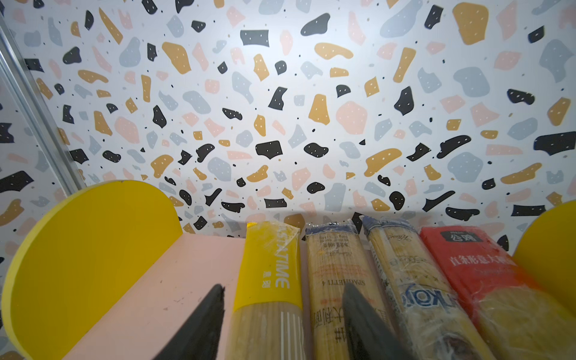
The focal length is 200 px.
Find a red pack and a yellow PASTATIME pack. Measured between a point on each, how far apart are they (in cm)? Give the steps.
Red pack: pixel (478, 268), depth ~ 21.8 cm
Yellow PASTATIME pack: pixel (268, 279), depth ~ 22.6 cm
Offset across the image ~ 22.9 cm
Depth offset = 22.6 - 21.8 = 0.8 cm
Straight-line distance = sqrt(offset across the image**2 + depth offset**2) = sqrt(22.9**2 + 0.8**2) = 22.9 cm
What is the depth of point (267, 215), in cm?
50.3
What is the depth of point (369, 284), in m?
0.22
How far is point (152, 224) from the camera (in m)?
0.30
